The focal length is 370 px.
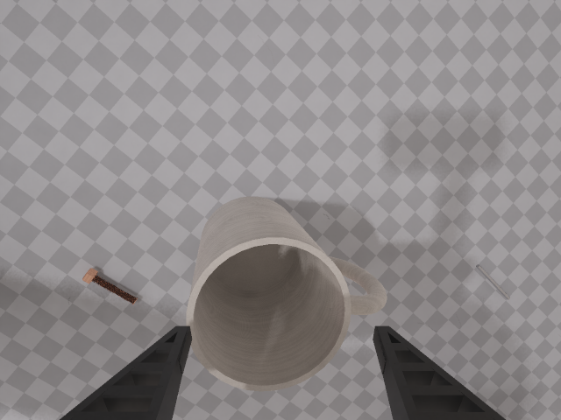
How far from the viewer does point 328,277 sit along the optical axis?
18.8 cm

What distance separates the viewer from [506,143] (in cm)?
28.5

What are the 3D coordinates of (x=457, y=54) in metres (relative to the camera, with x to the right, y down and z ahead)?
(0.128, -0.113, 0.264)

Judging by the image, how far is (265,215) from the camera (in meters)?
0.197

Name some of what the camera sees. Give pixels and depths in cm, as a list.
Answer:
- bolt (107, 285): 25.0 cm
- mug (270, 297): 25.4 cm

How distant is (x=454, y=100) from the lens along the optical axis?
0.889 feet

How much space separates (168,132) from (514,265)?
11.64 inches

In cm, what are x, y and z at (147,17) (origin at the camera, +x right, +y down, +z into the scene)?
(-8.3, -12.1, 22.8)

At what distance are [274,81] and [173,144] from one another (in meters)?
0.080

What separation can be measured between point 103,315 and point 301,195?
16.5 cm

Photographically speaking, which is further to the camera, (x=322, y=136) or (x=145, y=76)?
(x=322, y=136)

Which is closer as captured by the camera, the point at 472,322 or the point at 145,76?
the point at 145,76

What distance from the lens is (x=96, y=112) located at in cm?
23.4

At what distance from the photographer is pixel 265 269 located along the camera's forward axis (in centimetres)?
26.9

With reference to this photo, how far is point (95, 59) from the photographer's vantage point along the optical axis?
0.228 meters

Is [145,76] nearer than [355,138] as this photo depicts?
Yes

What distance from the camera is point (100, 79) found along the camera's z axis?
0.231 metres

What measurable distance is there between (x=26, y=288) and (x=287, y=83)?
0.226 meters
